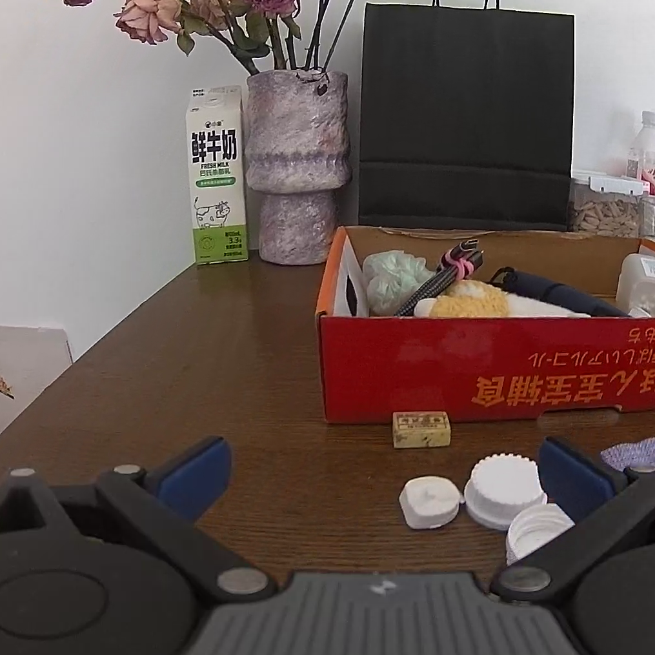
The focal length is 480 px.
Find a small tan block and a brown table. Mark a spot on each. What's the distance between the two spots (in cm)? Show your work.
Small tan block: at (422, 428), depth ≈ 26.1 cm
Brown table: at (183, 353), depth ≈ 36.9 cm
Difference across the image ≈ 18.7 cm
Depth difference = 36.9 − 26.1 = 10.8 cm
Straight-line distance = √(difference across the image² + depth difference²) = √(18.7² + 10.8²) = 21.6 cm
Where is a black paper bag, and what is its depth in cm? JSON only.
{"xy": [467, 114], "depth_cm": 51.9}
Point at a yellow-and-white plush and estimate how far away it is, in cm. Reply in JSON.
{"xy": [473, 299], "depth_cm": 31.3}
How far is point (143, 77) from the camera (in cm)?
59.9
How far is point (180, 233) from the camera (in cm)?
69.1
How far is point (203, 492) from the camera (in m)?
0.112
